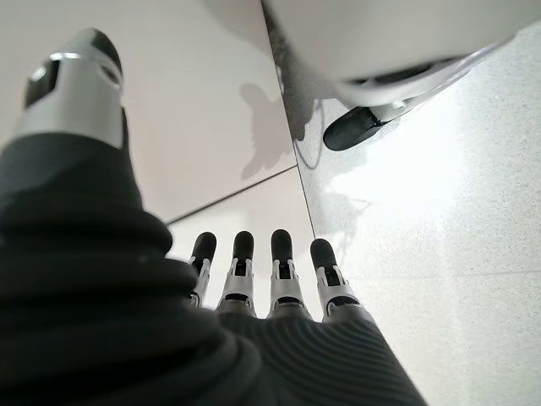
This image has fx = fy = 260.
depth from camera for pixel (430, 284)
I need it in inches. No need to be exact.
It's about 21 inches away.
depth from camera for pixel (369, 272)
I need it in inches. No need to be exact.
It's about 23 inches away.
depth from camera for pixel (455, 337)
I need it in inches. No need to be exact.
It's about 22 inches away.
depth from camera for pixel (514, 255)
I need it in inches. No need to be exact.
It's about 19 inches away.
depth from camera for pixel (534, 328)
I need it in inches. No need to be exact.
It's about 20 inches away.
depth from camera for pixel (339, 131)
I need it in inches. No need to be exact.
It's about 20 inches away.
